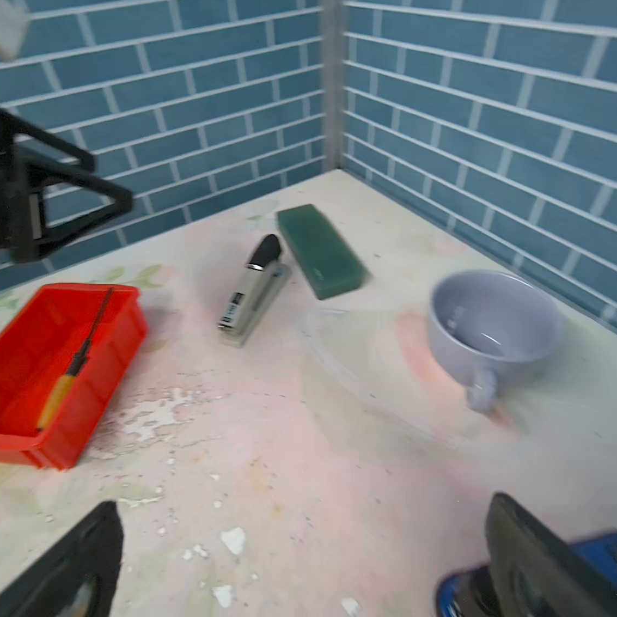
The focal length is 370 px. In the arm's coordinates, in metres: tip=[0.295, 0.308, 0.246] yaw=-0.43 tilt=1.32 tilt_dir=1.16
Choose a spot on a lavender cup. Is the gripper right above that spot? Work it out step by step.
Lavender cup: pixel (502, 360)
Where the gripper would land: below the image
Gap right in the image ≈ 0.171 m
Gap up in the image ≈ 0.167 m
Image right, in the arm's axes = (cos(yaw), sin(yaw)) = (cos(-0.43), sin(-0.43)) = (0.909, -0.417)
Image up, in the arm's axes = (-sin(yaw), cos(yaw)) = (0.417, 0.909)
Move = gap right * image right + gap up * image up = 0.171 * (0.909, -0.417) + 0.167 * (0.417, 0.909) = (0.225, 0.080) m
Goal = tip + move = (0.295, 0.308) + (0.225, 0.080) = (0.520, 0.388) m
Length of the move = sqrt(0.225^2 + 0.080^2) = 0.239 m
Lined up (within 0.02 m)? 0.239 >= 0.02, so no
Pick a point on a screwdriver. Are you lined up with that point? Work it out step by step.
Screwdriver: pixel (75, 360)
Where the gripper would land: below the image
Gap right in the image ≈ -0.248 m
Gap up in the image ≈ 0.227 m
Image right, in the arm's axes = (cos(yaw), sin(yaw)) = (cos(-0.43), sin(-0.43)) = (0.909, -0.417)
Image up, in the arm's axes = (-sin(yaw), cos(yaw)) = (0.417, 0.909)
Move = gap right * image right + gap up * image up = -0.248 * (0.909, -0.417) + 0.227 * (0.417, 0.909) = (-0.131, 0.310) m
Goal = tip + move = (0.295, 0.308) + (-0.131, 0.310) = (0.164, 0.618) m
Length of the move = sqrt((-0.131)^2 + 0.310^2) = 0.337 m
Lined up (within 0.02 m)? 0.337 >= 0.02, so no
